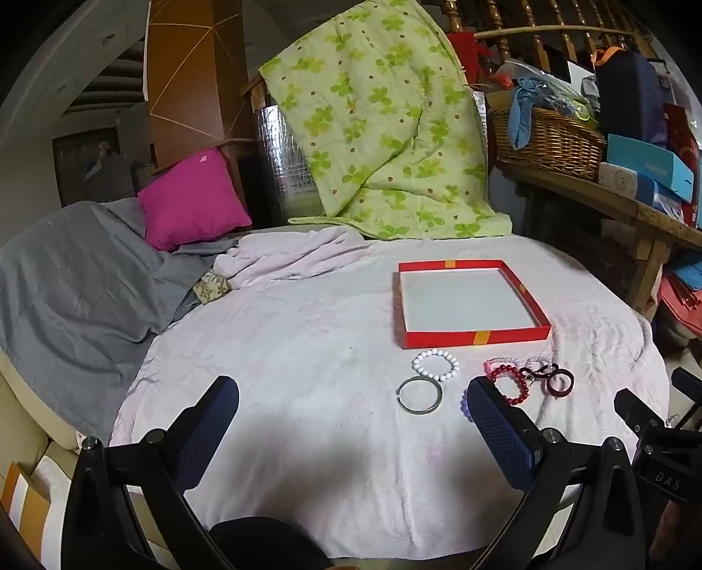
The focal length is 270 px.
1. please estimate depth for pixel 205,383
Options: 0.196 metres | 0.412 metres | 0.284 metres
0.412 metres
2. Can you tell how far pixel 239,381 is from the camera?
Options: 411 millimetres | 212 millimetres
411 millimetres
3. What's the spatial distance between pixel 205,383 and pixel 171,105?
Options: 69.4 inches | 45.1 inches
45.1 inches
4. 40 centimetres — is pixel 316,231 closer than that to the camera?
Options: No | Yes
No
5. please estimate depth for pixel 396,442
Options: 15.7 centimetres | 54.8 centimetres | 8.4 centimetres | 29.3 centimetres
29.3 centimetres
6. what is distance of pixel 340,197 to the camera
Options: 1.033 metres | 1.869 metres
1.033 metres
